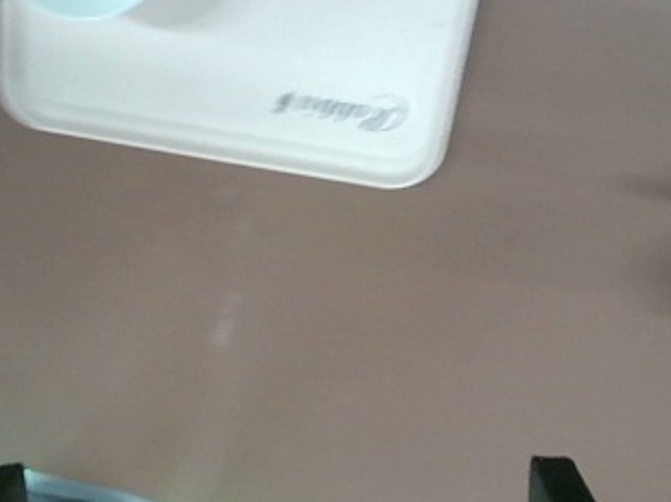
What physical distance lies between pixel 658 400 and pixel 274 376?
0.298m

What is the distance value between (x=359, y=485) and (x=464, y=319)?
179mm

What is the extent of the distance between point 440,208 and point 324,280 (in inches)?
4.04

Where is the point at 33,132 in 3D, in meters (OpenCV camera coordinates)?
(-0.213, -0.084, 0.591)

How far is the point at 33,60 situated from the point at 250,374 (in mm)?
287

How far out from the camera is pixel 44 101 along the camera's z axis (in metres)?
0.580

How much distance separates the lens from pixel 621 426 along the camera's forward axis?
682 mm

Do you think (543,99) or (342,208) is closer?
(543,99)

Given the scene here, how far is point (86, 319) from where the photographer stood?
0.661 meters

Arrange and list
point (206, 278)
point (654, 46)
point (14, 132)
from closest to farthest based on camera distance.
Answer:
point (654, 46) < point (14, 132) < point (206, 278)

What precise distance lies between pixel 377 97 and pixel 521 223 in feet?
0.458

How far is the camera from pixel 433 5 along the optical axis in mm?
534

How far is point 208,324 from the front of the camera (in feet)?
2.157

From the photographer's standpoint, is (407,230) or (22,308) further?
(22,308)

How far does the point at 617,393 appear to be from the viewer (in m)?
0.668

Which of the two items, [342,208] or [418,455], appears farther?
[418,455]

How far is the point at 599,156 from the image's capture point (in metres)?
0.578

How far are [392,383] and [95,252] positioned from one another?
248 mm

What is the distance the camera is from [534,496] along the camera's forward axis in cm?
14.8

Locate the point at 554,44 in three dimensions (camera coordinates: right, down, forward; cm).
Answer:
(14.3, -13.6, 54.4)

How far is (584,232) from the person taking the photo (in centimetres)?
60.6

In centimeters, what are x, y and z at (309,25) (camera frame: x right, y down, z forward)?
(-1.7, -14.9, 54.4)

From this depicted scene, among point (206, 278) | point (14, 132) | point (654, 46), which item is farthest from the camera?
point (206, 278)
